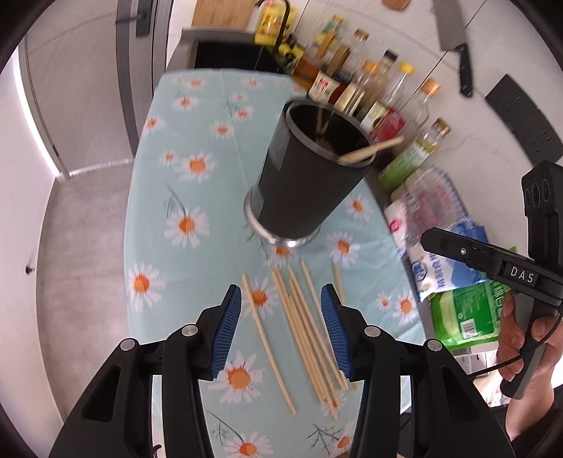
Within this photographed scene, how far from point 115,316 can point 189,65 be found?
3.861 feet

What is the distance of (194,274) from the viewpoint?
9.74 inches

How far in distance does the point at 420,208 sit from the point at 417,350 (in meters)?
0.327

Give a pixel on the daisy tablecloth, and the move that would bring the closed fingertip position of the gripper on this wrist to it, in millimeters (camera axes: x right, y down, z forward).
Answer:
[197,148], offset (-145, -183, 199)

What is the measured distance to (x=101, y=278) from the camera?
878mm

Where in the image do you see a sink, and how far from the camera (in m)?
(232, 56), 0.721 m

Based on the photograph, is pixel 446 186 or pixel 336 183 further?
pixel 446 186

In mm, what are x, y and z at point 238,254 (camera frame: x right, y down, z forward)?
(-57, 24, 277)

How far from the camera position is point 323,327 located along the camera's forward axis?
0.268 meters

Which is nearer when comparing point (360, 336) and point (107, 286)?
point (360, 336)

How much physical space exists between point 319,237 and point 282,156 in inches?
6.51

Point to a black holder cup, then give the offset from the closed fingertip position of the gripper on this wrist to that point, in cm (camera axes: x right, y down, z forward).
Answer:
[306,180], offset (2.2, -8.6, 6.3)

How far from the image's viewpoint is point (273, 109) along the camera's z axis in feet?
1.457

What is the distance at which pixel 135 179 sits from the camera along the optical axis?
0.272 metres

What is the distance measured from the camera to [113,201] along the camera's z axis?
3.500ft

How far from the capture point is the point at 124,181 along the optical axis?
1.140 metres

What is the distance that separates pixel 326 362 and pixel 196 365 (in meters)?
0.237

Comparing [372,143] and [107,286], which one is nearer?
[372,143]

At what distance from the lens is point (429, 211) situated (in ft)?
1.001

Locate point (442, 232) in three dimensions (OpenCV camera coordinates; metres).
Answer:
(0.128, -0.003, 0.141)

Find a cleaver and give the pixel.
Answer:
(454, 39)
